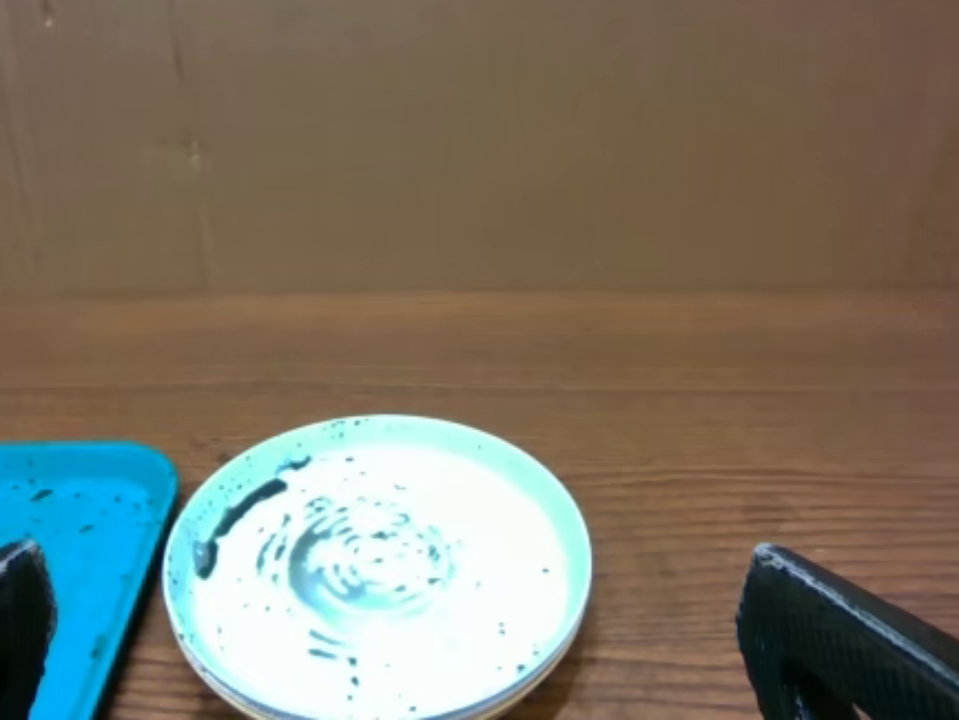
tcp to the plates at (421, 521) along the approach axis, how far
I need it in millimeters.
202 millimeters
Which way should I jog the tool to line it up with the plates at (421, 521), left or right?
right
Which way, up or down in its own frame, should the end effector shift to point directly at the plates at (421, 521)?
down
